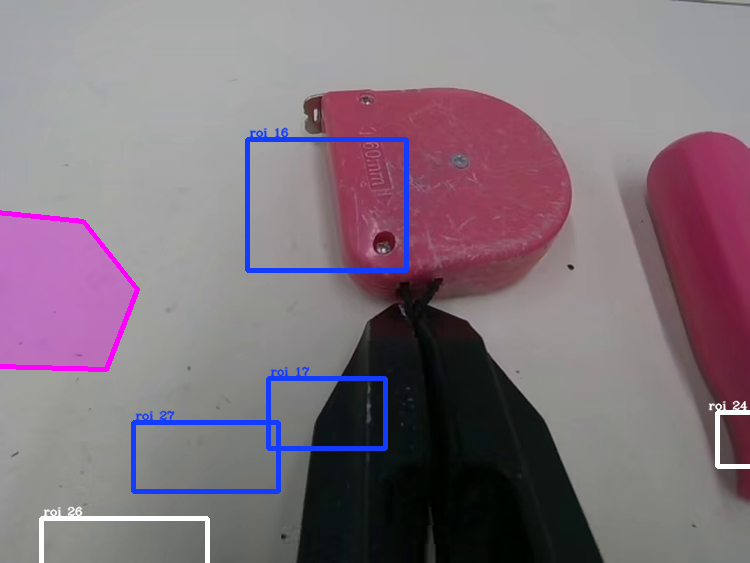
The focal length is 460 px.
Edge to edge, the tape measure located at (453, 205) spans 2.1 inches.
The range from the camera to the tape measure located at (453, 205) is 3.9 inches.
